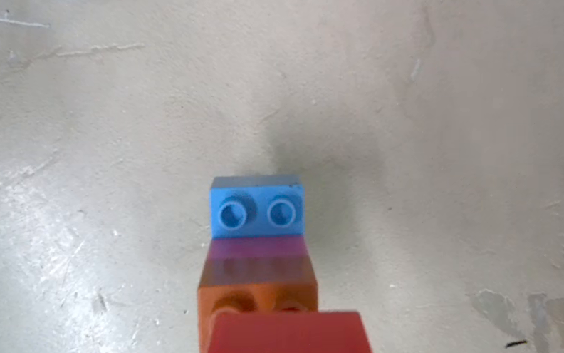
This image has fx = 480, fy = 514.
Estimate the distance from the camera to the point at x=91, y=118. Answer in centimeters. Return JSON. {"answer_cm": 21.2}
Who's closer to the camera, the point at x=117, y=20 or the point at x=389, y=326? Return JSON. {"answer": "point at x=117, y=20"}
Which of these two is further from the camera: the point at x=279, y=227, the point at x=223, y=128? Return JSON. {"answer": "point at x=223, y=128"}
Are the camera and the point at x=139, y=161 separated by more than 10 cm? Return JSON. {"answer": true}
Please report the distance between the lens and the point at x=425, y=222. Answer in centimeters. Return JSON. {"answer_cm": 22.9}
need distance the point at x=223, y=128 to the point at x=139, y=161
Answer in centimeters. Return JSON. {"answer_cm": 4.0}
